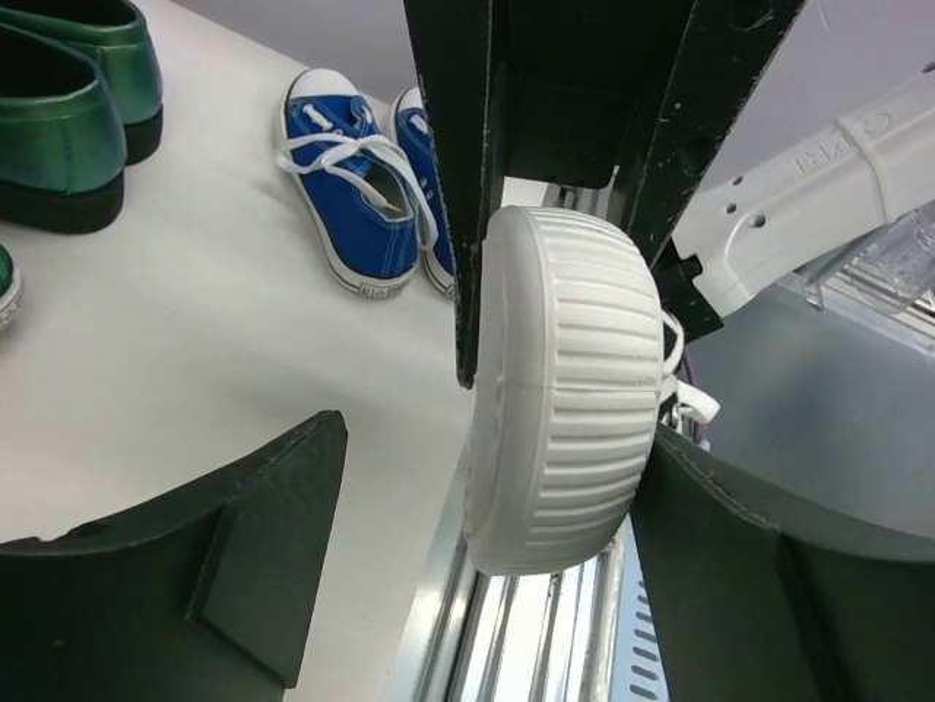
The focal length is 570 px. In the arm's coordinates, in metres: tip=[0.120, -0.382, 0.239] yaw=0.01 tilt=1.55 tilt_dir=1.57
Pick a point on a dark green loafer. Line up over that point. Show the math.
Dark green loafer: pixel (63, 146)
Going straight down, the gripper lands at: (354, 627)
Offset right in the picture ≈ -0.223 m
Offset up in the picture ≈ 0.233 m
Picture right, in the arm's axes = (cos(yaw), sin(yaw)) = (cos(0.01), sin(0.01)) = (1.000, 0.010)
Picture up, in the arm's axes = (-sin(yaw), cos(yaw)) = (-0.010, 1.000)
Move = offset right * picture right + offset up * picture up = -0.223 * (1.000, 0.010) + 0.233 * (-0.010, 1.000) = (-0.225, 0.231) m
Target = tip + move = (0.120, -0.382) + (-0.225, 0.231) = (-0.105, -0.151) m
Length of the move = sqrt((-0.225)^2 + 0.231^2) = 0.322 m
Lined up to begin with (within 0.02 m)? 0.322 >= 0.02, so no
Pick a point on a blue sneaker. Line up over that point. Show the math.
Blue sneaker: pixel (355, 179)
Going straight down, the gripper lands at: (354, 627)
Offset right in the picture ≈ -0.049 m
Offset up in the picture ≈ 0.279 m
Picture right, in the arm's axes = (cos(yaw), sin(yaw)) = (cos(0.01), sin(0.01)) = (1.000, 0.010)
Picture up, in the arm's axes = (-sin(yaw), cos(yaw)) = (-0.010, 1.000)
Move = offset right * picture right + offset up * picture up = -0.049 * (1.000, 0.010) + 0.279 * (-0.010, 1.000) = (-0.052, 0.279) m
Target = tip + move = (0.120, -0.382) + (-0.052, 0.279) = (0.068, -0.103) m
Length of the move = sqrt((-0.052)^2 + 0.279^2) = 0.284 m
Lined up to begin with (within 0.02 m)? 0.284 >= 0.02, so no
